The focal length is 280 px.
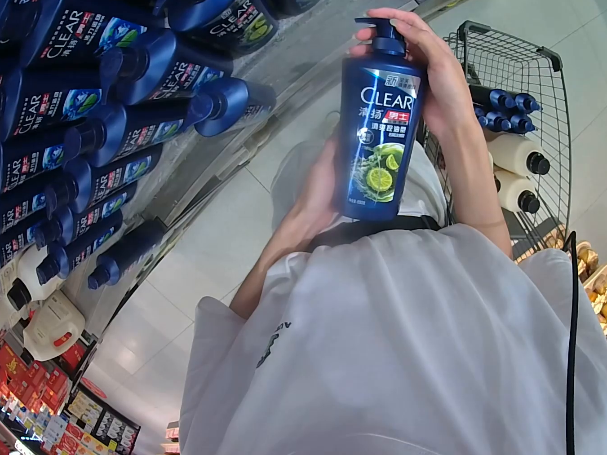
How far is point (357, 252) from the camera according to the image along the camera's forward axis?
29.5 cm

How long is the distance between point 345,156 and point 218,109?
16.1cm

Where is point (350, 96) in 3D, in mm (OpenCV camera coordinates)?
(45, -132, 254)

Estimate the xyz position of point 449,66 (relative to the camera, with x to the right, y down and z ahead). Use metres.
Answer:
(0.128, -0.149, 0.195)

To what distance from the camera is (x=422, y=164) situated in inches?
18.43

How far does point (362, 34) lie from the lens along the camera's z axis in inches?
9.09

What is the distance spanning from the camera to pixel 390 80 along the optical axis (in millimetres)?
225

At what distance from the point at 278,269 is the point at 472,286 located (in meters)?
0.225

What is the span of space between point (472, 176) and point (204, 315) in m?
0.400

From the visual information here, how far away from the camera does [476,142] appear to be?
0.237 m

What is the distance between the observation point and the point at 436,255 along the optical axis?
0.895 ft

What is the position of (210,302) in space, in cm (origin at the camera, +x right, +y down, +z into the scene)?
(-14.7, 11.5, 40.4)

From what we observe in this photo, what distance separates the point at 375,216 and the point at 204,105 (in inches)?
9.60

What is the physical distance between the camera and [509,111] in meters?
0.607

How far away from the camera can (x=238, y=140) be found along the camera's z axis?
519 millimetres

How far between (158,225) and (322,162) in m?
0.484

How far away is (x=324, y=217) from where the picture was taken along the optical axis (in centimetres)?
35.8

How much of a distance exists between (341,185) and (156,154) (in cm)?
33.3
